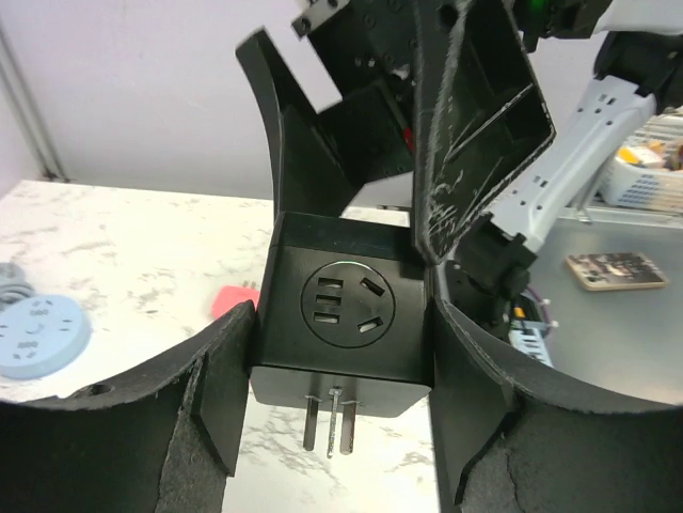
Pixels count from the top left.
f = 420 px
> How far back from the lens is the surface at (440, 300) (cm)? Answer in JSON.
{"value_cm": 14.0}
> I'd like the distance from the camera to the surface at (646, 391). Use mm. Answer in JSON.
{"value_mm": 513}
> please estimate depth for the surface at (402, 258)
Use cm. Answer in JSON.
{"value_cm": 14.8}
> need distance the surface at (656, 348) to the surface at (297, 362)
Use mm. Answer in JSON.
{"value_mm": 626}
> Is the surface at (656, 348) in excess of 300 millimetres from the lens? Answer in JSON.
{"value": true}
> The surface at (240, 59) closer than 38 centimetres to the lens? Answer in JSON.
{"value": true}
